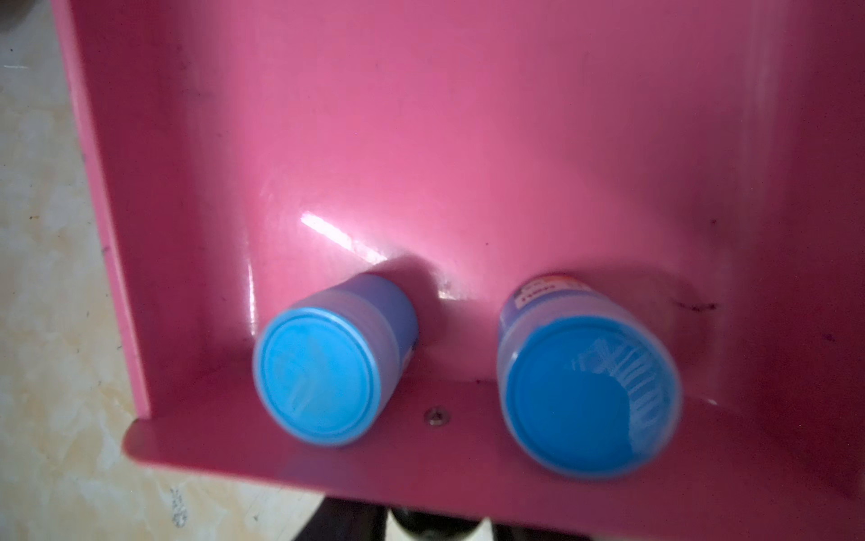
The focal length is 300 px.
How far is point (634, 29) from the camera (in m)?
0.077
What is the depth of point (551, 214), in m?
0.087
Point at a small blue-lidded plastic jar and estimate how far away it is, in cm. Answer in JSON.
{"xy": [334, 350], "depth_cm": 6.8}
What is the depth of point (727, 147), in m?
0.078
